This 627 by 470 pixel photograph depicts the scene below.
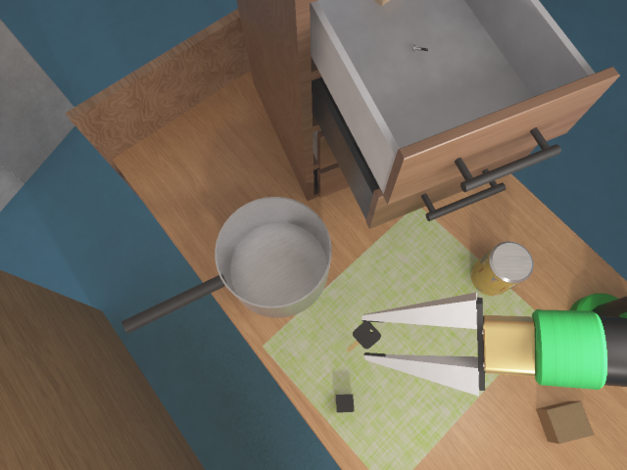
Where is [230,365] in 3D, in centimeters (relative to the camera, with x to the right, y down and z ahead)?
(-26.6, 42.0, 146.0)

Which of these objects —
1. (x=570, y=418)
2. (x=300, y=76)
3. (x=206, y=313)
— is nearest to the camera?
(x=300, y=76)

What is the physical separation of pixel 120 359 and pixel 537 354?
4.068ft

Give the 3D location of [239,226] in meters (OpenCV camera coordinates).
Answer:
(-0.139, -0.016, 0.852)

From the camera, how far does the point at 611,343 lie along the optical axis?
0.400 m

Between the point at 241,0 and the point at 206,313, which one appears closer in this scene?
the point at 241,0

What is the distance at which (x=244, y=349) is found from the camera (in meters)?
1.477

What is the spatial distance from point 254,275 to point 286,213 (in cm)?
13.4

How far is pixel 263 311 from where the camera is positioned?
0.796 metres

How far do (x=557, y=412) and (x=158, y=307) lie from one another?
2.221ft

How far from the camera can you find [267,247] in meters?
0.896

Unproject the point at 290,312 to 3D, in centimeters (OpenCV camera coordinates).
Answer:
(-4.1, 14.0, 81.8)

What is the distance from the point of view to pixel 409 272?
2.885ft

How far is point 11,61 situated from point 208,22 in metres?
0.808

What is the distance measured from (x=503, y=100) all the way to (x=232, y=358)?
1.181 m

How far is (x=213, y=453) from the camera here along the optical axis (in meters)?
1.374

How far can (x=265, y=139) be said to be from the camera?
3.227 ft

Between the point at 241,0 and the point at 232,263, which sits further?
the point at 232,263

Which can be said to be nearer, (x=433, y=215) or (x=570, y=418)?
(x=433, y=215)

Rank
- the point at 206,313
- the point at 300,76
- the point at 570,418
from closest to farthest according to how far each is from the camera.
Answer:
the point at 300,76, the point at 570,418, the point at 206,313

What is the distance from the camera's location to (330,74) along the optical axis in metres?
0.533

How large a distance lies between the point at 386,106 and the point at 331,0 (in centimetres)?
18.0

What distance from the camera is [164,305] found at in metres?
0.728
